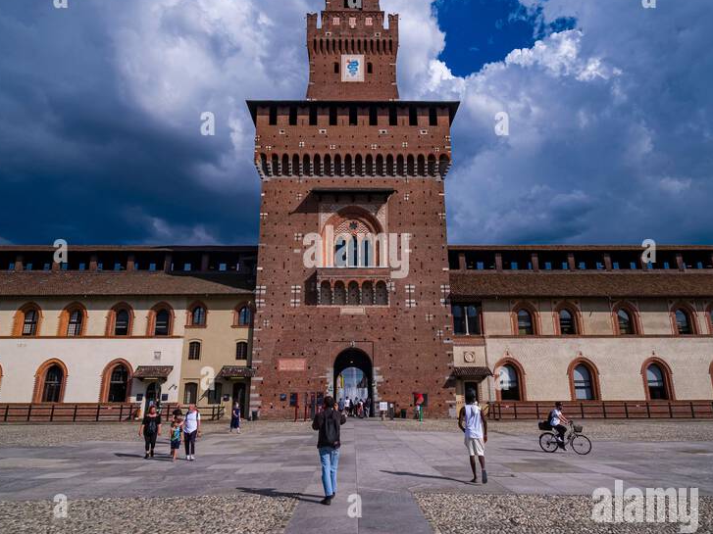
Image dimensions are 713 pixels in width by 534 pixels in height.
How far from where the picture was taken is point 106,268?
35107mm

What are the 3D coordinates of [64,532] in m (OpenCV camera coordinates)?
(-3.65, 3.33, 5.47)

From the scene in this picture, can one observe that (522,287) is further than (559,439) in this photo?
Yes

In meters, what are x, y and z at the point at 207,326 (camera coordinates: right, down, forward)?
(-10.27, 4.23, 31.23)

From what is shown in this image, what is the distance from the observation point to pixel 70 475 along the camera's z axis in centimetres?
951

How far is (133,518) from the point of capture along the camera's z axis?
6101 millimetres

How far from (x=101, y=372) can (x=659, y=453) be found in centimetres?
3069

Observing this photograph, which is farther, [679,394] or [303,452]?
[679,394]

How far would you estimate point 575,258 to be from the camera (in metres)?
35.3

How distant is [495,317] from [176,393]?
2199cm

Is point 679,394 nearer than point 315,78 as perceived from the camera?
Yes

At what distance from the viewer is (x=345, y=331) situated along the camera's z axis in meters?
29.1

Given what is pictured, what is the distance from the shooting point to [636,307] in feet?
103

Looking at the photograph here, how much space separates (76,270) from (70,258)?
1716 mm

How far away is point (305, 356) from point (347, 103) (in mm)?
17879

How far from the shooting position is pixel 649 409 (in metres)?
28.5

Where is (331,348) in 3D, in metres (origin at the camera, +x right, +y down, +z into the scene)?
(-1.62, 5.27, 28.68)

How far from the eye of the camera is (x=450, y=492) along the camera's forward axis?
25.1ft

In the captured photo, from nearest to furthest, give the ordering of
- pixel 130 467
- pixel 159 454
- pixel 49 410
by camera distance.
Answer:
1. pixel 130 467
2. pixel 159 454
3. pixel 49 410

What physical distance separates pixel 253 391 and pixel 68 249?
1950 centimetres

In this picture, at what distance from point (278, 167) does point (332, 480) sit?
90.7 feet

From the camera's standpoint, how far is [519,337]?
30541mm

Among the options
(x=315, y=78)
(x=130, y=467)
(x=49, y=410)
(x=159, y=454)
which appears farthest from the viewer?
(x=315, y=78)
